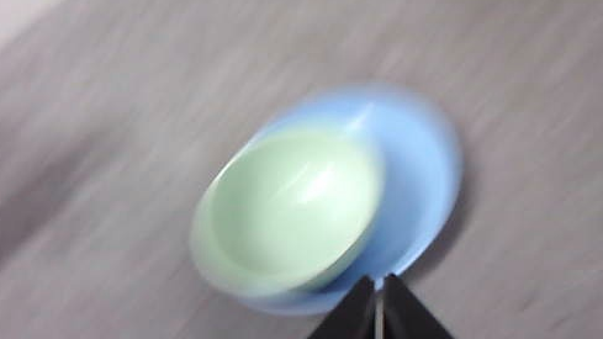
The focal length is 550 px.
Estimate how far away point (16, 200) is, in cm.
54.0
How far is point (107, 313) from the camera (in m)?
0.439
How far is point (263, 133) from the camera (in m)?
0.535
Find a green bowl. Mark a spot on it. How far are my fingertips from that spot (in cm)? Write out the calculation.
Where the fingertips would meet: at (380, 293), depth ≈ 12.3 cm
Green bowl: at (283, 220), depth ≈ 45.6 cm
Ahead = object depth - fingertip depth = 45.6 - 12.3 = 33.3 cm
Right of the fingertips ≈ -7.7 cm
Down from the fingertips ≈ 2.0 cm
Total distance = sqrt(ahead^2 + right^2 + down^2) = sqrt(33.3^2 + (-7.7)^2 + 2.0^2) = 34.2 cm
